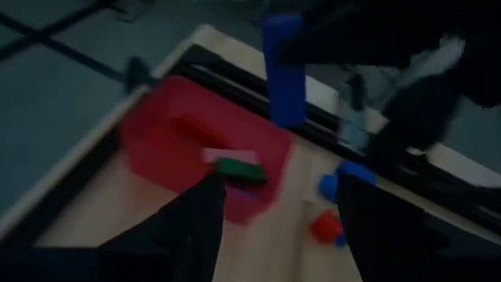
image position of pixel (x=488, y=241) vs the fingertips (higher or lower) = lower
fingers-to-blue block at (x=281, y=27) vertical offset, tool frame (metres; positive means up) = +0.054
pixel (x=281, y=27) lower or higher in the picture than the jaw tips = higher
